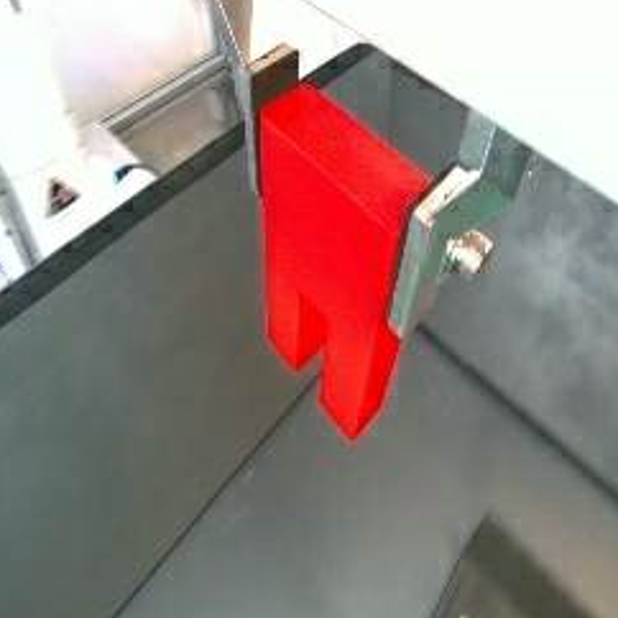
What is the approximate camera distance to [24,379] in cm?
31.7

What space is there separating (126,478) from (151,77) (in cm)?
66.2

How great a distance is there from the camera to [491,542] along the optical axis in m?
0.364

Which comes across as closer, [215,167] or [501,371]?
[215,167]

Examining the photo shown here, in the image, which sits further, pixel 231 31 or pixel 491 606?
pixel 491 606

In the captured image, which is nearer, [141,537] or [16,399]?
[16,399]

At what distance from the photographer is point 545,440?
1.449 ft

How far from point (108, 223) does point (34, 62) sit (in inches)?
5.75

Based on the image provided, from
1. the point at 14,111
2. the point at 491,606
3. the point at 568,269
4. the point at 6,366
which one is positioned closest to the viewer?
the point at 6,366

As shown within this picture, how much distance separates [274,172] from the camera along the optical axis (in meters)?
0.147

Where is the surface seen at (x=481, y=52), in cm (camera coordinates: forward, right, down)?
(7.3, 3.2, -3.5)

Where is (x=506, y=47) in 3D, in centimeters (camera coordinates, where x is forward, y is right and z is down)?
(7.0, 3.5, -3.4)

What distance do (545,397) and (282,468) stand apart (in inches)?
11.58

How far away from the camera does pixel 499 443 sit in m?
0.440

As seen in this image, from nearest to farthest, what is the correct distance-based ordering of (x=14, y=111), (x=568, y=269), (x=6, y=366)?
(x=6, y=366) → (x=14, y=111) → (x=568, y=269)

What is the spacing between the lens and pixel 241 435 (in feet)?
1.375

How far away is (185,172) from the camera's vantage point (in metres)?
0.390

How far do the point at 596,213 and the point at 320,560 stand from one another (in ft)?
1.281

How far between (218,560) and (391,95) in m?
0.472

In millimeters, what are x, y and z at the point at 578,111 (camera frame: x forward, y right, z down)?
(65, 44, -24)

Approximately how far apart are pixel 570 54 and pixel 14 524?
40.6cm

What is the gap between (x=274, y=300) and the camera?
0.623 feet

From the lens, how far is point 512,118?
7.3 cm
